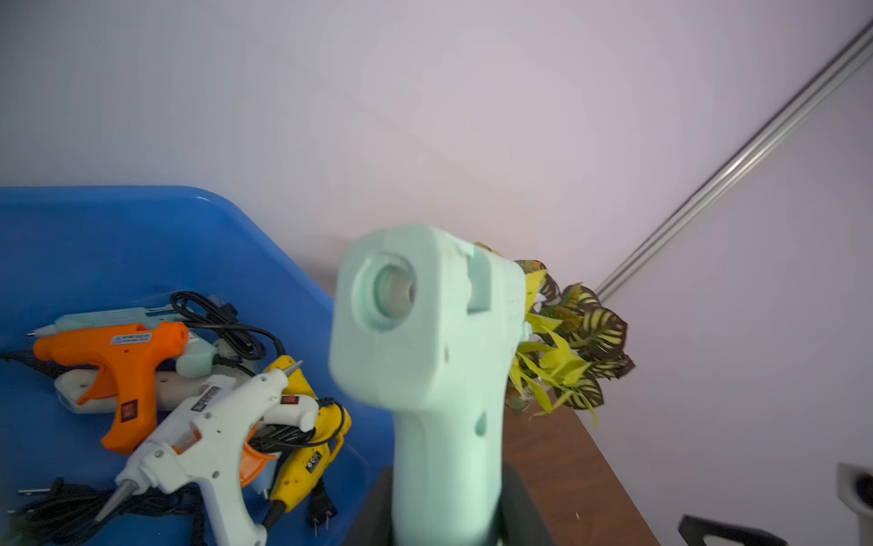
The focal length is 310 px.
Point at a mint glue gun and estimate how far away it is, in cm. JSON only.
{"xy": [428, 311], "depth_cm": 5.3}
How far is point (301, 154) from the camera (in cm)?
36.4
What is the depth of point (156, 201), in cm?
30.7
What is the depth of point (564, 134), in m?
0.467
